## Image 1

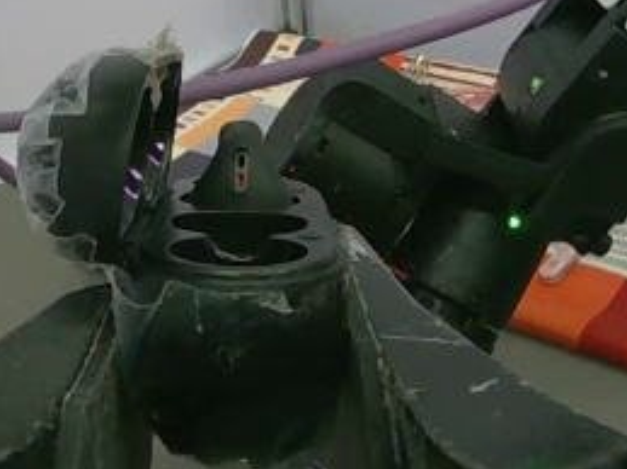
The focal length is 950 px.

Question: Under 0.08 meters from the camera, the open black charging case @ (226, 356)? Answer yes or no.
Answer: No.

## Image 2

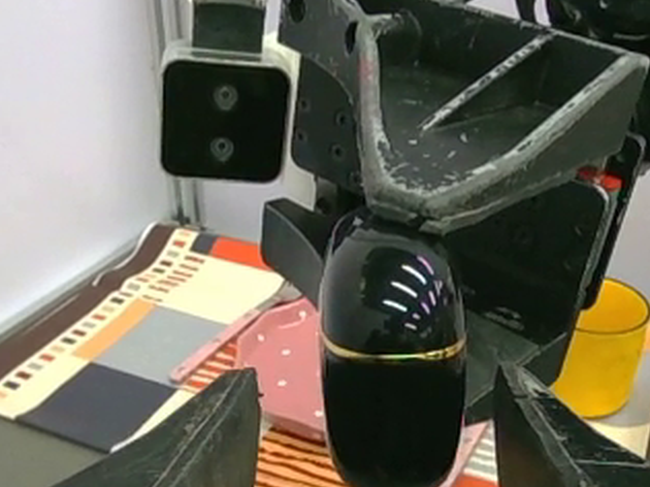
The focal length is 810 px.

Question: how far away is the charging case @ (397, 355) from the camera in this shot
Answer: 0.117 meters.

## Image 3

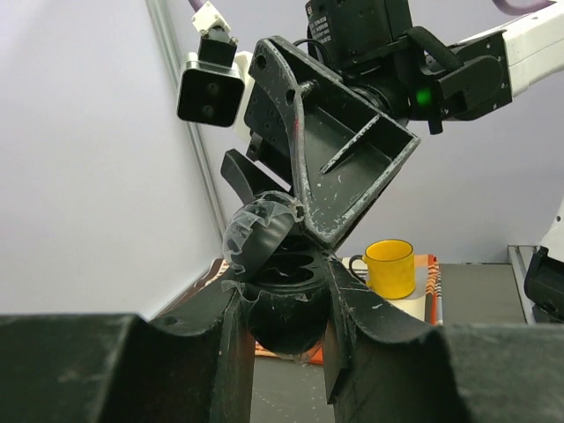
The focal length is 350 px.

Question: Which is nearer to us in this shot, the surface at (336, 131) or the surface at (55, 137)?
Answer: The surface at (336, 131).

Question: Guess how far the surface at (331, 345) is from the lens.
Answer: 0.104 meters.

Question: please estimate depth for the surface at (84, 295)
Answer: 0.671 meters.

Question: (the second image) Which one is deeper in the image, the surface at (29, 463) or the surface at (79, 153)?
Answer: The surface at (79, 153).

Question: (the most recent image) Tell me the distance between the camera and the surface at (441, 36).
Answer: 0.656 meters.

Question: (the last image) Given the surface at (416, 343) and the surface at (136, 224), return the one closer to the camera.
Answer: The surface at (416, 343).

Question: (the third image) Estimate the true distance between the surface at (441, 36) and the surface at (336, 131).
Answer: 0.629 meters.

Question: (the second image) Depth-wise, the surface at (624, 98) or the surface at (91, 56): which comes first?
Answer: The surface at (624, 98).

